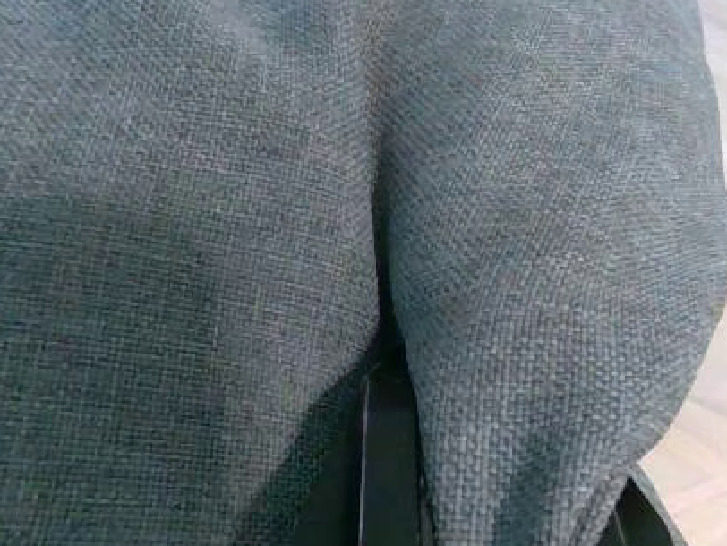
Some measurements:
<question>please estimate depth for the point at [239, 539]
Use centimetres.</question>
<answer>The point at [239, 539] sits about 8.8 centimetres away.</answer>
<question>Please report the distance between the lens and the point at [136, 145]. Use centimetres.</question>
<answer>Maybe 9.6 centimetres.</answer>
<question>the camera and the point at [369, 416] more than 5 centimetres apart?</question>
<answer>Yes.</answer>
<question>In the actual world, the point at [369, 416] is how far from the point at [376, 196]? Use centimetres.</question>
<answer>roughly 3.6 centimetres</answer>
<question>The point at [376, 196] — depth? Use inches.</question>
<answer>Roughly 4.1 inches from the viewpoint.</answer>
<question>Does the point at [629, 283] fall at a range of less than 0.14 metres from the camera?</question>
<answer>Yes.</answer>
